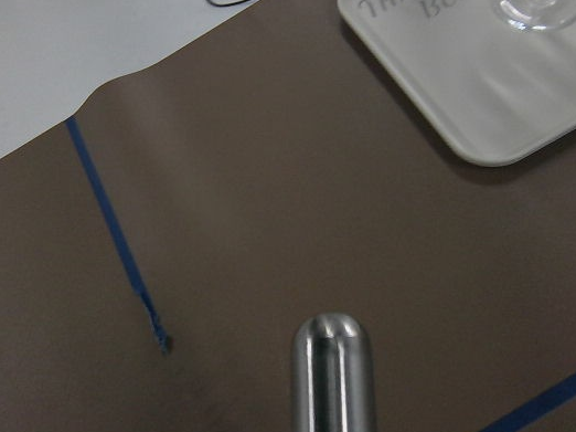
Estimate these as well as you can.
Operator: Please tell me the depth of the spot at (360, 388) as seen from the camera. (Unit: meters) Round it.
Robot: From where the picture was taken, the spot at (360, 388) is about 0.14 m away.
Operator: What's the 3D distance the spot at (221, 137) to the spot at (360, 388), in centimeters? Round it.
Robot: Going straight from the spot at (221, 137) to the spot at (360, 388) covers 29 cm.
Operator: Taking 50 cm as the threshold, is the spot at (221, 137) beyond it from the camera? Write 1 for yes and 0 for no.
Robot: 0
